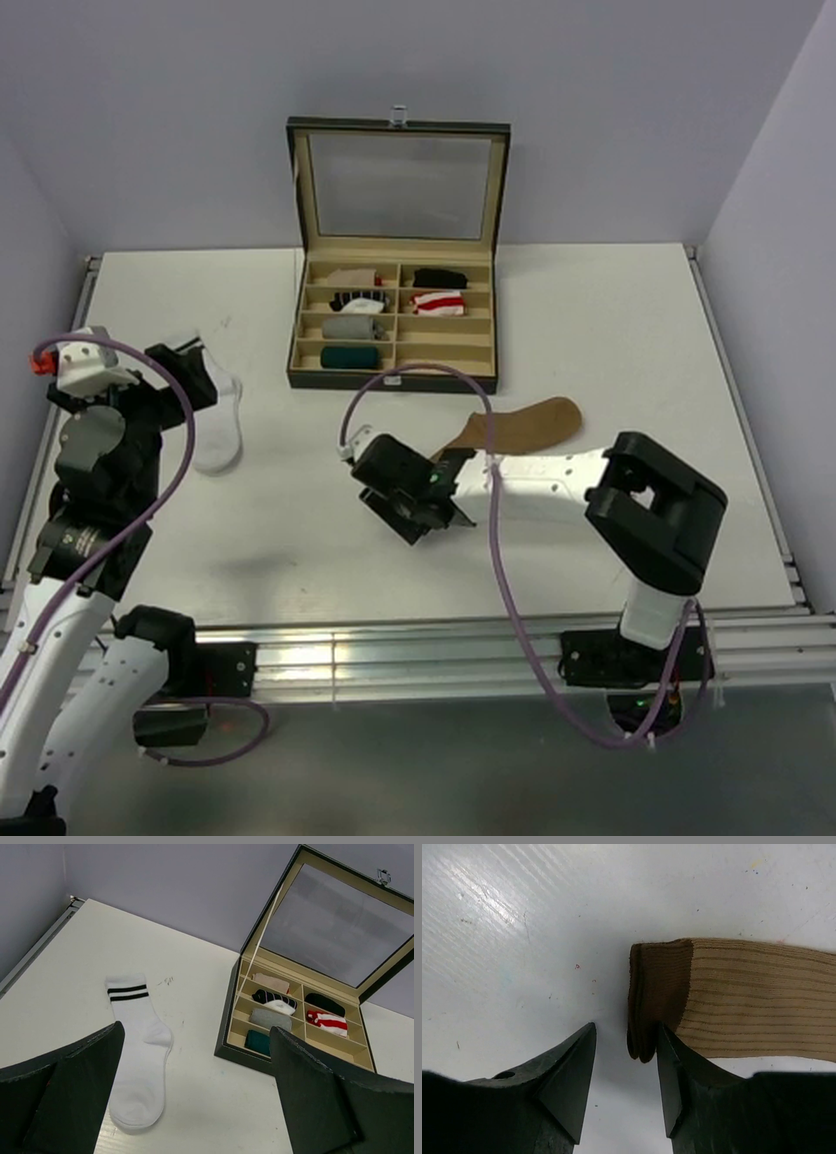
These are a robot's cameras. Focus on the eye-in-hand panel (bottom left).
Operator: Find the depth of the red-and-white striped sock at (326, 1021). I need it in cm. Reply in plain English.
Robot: In camera coordinates, the red-and-white striped sock at (326, 1021) has a depth of 55.3 cm.
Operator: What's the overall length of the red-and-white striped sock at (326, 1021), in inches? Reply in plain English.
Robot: In the real world, the longest dimension of the red-and-white striped sock at (326, 1021) is about 3.9 in.
